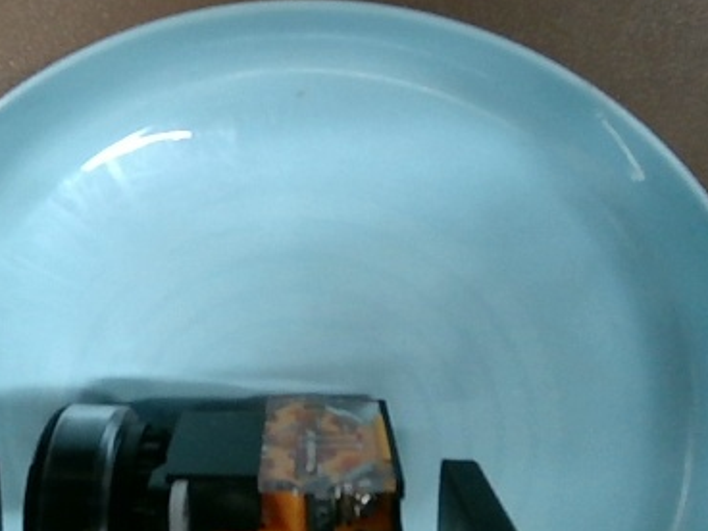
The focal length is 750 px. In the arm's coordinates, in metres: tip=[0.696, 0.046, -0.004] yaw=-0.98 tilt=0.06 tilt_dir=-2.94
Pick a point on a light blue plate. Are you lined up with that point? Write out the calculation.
Light blue plate: at (299, 174)
Where the gripper would land: (219, 499)
Offset right in the picture ≈ 0.019 m
Offset up in the picture ≈ 0.073 m
Picture right, in the arm's axes = (cos(yaw), sin(yaw)) = (cos(-0.98), sin(-0.98)) = (0.557, -0.830)
Picture up, in the arm's axes = (-sin(yaw), cos(yaw)) = (0.830, 0.557)
Move = offset right × picture right + offset up × picture up = 0.019 × (0.557, -0.830) + 0.073 × (0.830, 0.557) = (0.071, 0.025) m
New position = tip + move = (0.696, 0.046) + (0.071, 0.025) = (0.767, 0.071) m
Length of the move = √(0.071² + 0.025²) = 0.075 m
Lined up (within 0.02 m)? 0.075 ≥ 0.02, so no
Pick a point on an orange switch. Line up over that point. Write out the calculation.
Orange switch: at (256, 520)
Where the gripper would land: (219, 499)
Offset right in the picture ≈ 0.010 m
Offset up in the picture ≈ 0.016 m (measured parallel to the ground, though from here the point appears below the landing spot)
Picture right, in the arm's axes = (cos(yaw), sin(yaw)) = (cos(-0.98), sin(-0.98)) = (0.557, -0.830)
Picture up, in the arm's axes = (-sin(yaw), cos(yaw)) = (0.830, 0.557)
Move = offset right × picture right + offset up × picture up = 0.010 × (0.557, -0.830) + 0.016 × (0.830, 0.557) = (0.019, 0.001) m
New position = tip + move = (0.696, 0.046) + (0.019, 0.001) = (0.715, 0.047) m
Length of the move = √(0.019² + 0.001²) = 0.019 m
Lined up already (within 0.02 m)? 0.019 < 0.02, so yes
